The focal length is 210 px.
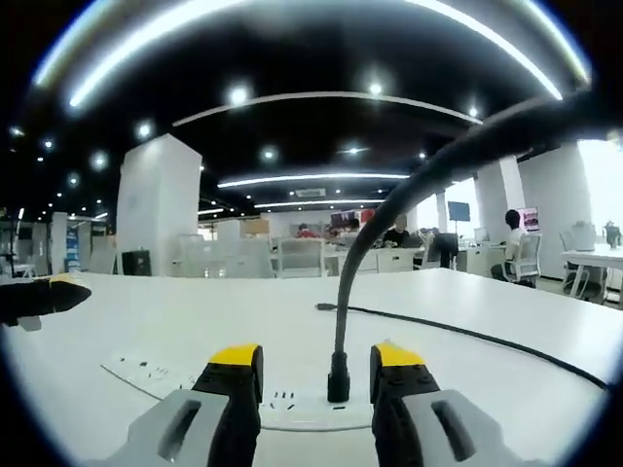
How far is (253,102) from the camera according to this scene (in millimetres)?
2019

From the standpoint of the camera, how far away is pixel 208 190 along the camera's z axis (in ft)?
15.39

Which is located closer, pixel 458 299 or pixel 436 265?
pixel 458 299

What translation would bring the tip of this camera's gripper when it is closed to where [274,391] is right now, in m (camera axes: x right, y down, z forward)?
(-0.046, 0.070, 0.014)

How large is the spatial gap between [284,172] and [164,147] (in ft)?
10.23

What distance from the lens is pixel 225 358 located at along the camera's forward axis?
3.16 inches

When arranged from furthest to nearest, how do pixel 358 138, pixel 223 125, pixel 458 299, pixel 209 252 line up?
1. pixel 358 138
2. pixel 223 125
3. pixel 209 252
4. pixel 458 299

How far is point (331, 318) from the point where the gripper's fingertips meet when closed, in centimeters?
20.7

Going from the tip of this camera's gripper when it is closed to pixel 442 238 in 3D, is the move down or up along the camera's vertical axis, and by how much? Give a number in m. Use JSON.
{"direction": "up", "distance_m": 0.124}

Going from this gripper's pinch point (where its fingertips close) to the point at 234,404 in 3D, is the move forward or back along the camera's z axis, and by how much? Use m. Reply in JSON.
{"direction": "back", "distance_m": 0.072}

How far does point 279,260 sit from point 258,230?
1040mm

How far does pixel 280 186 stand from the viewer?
4.86 meters

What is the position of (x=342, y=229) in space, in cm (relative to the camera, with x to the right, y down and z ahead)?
(66.8, -40.0, 491.3)

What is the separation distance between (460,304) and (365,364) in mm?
259

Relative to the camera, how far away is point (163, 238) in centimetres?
207.1

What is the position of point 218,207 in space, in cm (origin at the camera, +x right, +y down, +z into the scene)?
(-257.8, -102.5, 505.0)

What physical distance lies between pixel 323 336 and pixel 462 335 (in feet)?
0.63

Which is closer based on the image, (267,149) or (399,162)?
(267,149)

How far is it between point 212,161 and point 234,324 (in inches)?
180.15

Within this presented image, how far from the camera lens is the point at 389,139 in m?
3.40

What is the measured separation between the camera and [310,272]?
200.4cm

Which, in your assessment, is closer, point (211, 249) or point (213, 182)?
point (211, 249)

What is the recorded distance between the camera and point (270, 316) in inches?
13.53

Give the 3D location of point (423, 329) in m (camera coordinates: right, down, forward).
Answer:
(0.154, 0.117, 0.242)

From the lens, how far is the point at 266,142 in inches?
137.11

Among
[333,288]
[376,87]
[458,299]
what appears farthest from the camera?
[376,87]

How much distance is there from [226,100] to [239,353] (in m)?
3.17
